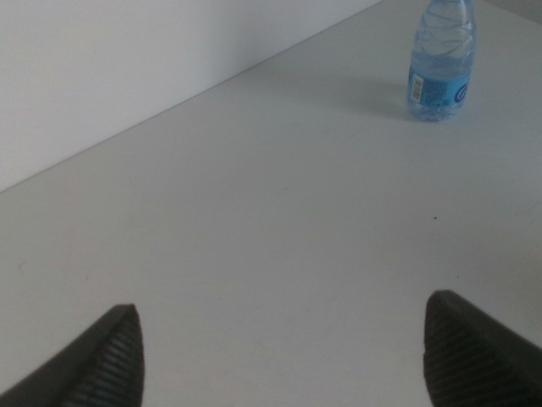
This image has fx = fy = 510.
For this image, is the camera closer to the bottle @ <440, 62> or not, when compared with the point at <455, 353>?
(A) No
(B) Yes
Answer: (A)
